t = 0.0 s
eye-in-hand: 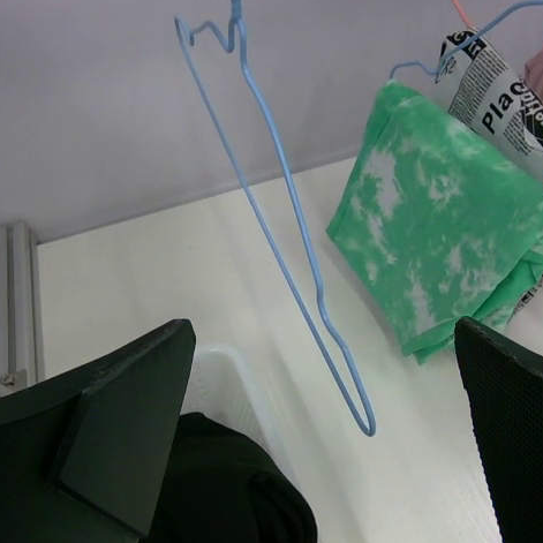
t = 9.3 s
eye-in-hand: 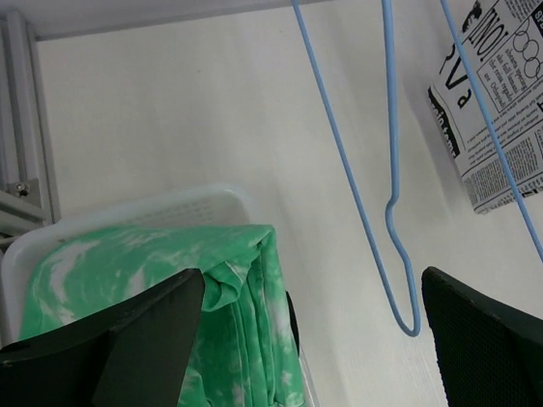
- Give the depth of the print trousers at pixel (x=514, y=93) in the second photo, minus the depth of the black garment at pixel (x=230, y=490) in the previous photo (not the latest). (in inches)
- 4.5 inches
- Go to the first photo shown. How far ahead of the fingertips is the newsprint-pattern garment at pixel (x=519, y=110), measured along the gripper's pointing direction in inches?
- 12.1 inches
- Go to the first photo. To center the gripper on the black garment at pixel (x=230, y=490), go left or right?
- left
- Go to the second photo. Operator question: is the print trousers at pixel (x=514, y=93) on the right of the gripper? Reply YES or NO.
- YES
